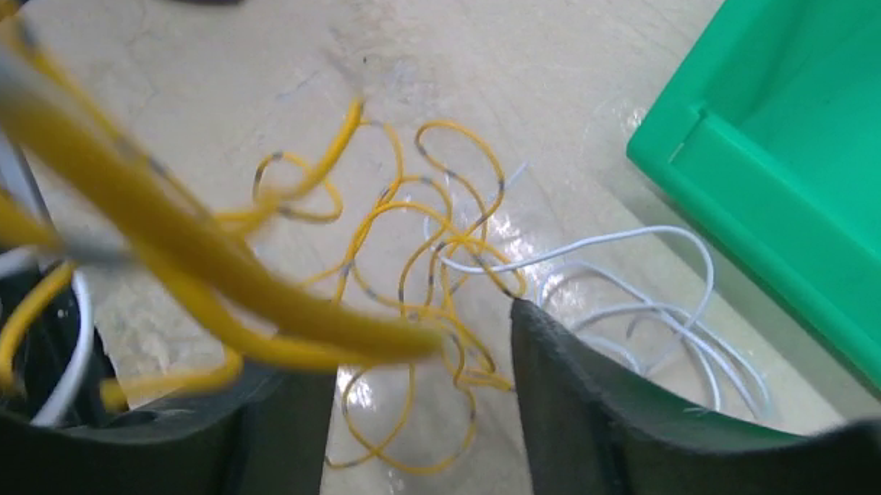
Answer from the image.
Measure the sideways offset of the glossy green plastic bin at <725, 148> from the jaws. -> right 9 centimetres
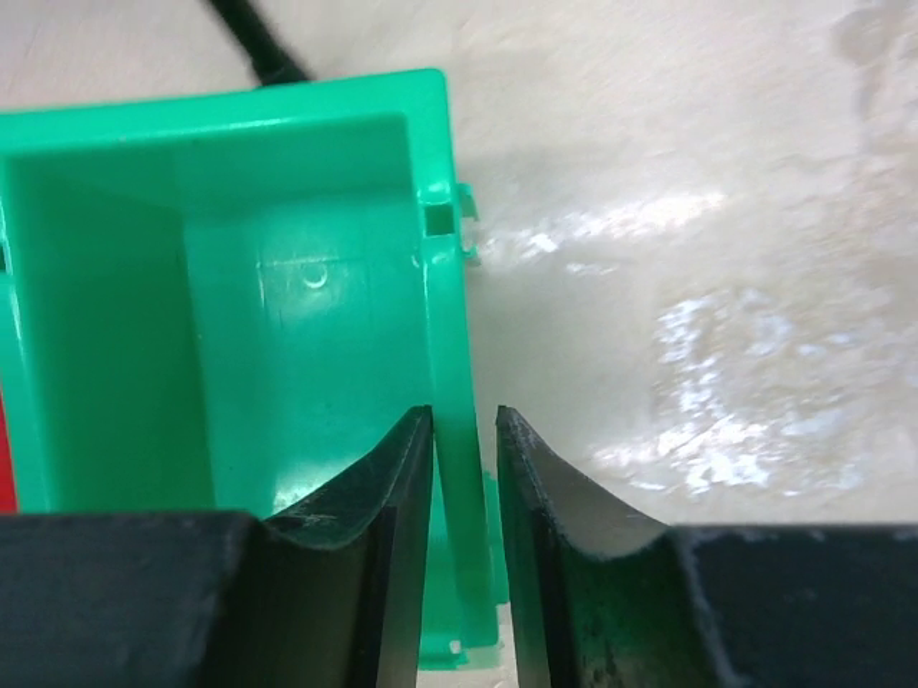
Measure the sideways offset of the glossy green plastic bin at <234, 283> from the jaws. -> left 8 centimetres
